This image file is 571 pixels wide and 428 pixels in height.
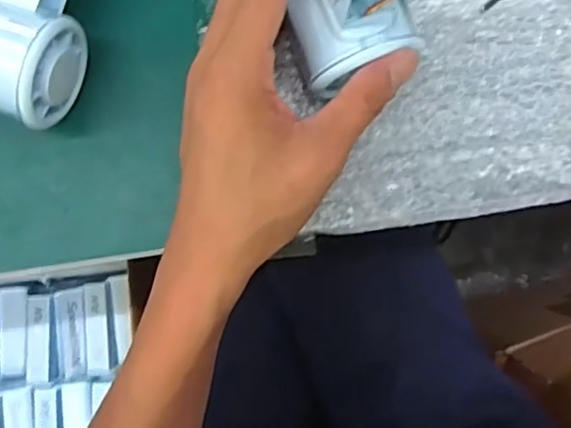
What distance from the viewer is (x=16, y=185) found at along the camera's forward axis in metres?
0.31

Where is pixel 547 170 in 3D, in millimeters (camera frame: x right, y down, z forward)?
(134, -24, 310)

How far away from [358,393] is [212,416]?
10.7cm

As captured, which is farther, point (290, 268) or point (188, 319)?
point (290, 268)

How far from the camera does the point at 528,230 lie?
41.80 inches

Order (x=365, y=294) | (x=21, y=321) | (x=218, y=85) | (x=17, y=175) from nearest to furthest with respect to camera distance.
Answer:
(x=218, y=85) → (x=17, y=175) → (x=365, y=294) → (x=21, y=321)

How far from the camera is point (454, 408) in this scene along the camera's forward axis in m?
0.43

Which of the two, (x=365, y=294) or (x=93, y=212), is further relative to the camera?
(x=365, y=294)

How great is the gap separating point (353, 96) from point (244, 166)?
0.06m

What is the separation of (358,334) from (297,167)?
9.00 inches

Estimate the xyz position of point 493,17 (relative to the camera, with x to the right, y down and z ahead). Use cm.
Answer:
(11.3, -10.9, 31.5)

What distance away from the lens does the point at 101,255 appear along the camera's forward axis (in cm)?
31.4

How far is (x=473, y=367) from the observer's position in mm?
434

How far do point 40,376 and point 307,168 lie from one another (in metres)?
0.57

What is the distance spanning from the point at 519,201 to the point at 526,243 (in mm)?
809

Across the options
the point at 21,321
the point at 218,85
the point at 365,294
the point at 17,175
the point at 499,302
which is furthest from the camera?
the point at 499,302

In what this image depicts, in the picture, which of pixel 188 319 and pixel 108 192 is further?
pixel 108 192

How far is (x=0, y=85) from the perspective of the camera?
10.25 inches

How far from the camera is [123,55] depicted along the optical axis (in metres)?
0.31

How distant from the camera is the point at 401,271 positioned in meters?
0.44

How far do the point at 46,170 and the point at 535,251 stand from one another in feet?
3.02

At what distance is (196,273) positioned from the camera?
0.26 m

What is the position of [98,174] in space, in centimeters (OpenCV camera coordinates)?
(-10.3, -2.3, 31.3)
